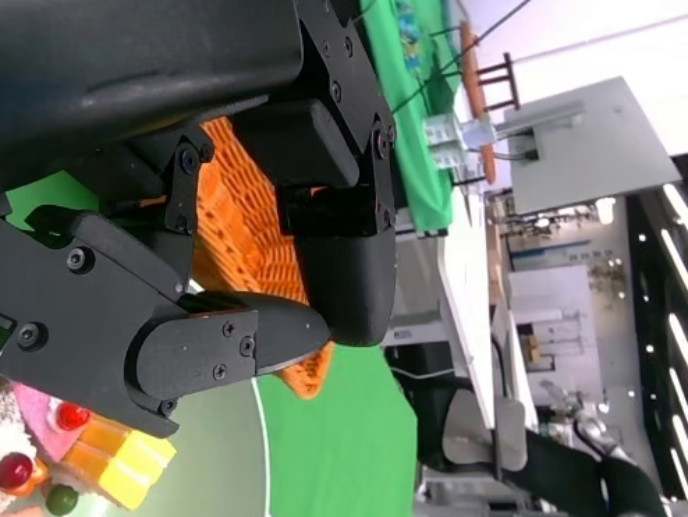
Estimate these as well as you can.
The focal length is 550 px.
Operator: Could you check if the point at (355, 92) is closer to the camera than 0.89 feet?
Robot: yes
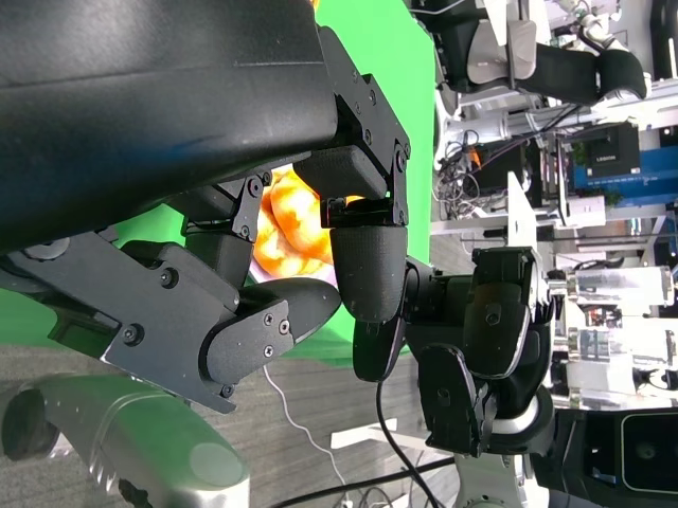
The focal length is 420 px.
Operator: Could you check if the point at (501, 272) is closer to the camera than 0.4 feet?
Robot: no
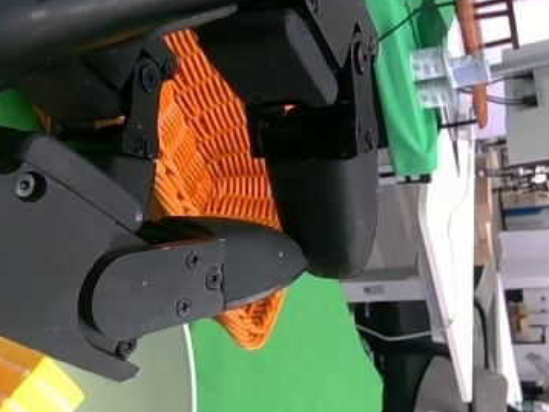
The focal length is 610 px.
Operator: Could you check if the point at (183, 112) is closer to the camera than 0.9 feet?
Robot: no
